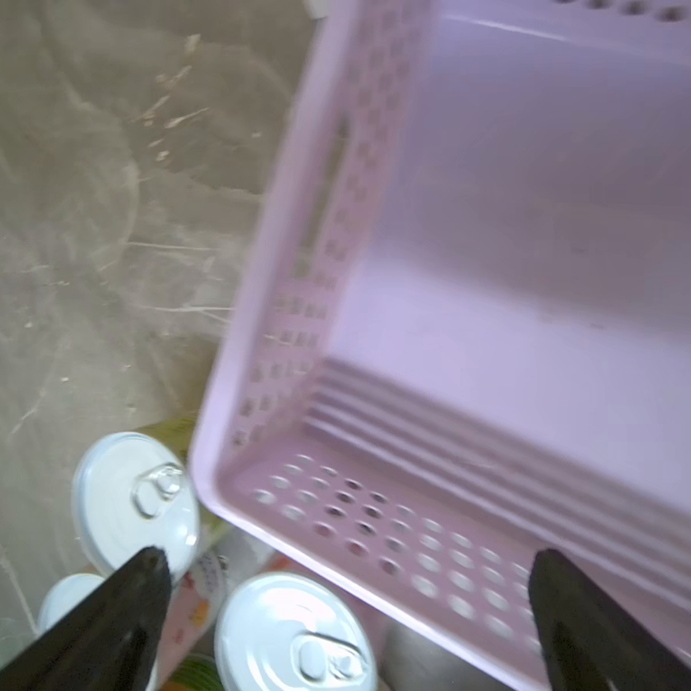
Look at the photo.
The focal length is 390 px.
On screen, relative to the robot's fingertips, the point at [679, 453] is higher.
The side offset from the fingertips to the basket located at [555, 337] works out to 0.11 m to the right.
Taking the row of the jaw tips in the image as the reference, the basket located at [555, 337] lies above it.
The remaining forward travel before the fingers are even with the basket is 0.12 m.
